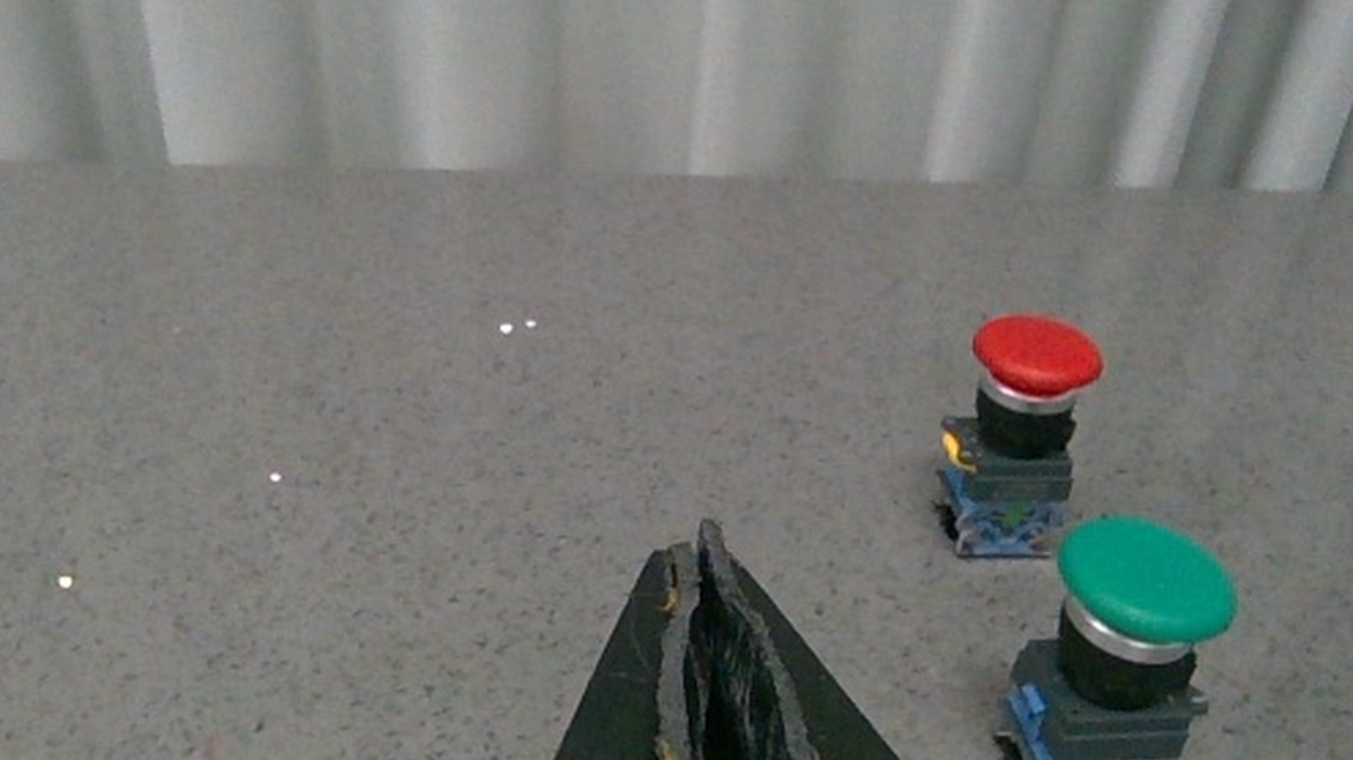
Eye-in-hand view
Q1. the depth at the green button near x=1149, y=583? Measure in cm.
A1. Approx. 24.7 centimetres.

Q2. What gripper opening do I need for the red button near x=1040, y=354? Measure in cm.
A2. Approx. 3.7 centimetres.

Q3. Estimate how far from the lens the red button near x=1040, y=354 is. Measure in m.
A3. Approx. 0.331 metres.

